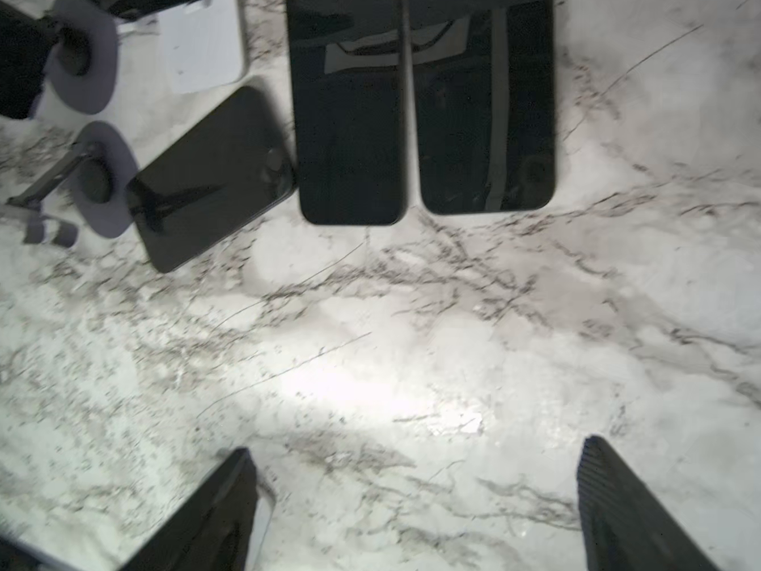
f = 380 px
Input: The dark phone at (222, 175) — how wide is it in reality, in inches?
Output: Probably around 2.9 inches.
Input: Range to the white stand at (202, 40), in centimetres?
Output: Somewhere near 24.7 centimetres.
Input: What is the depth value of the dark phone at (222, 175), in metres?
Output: Maybe 0.258 metres.
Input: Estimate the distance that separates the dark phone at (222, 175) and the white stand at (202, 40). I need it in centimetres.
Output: About 8.1 centimetres apart.
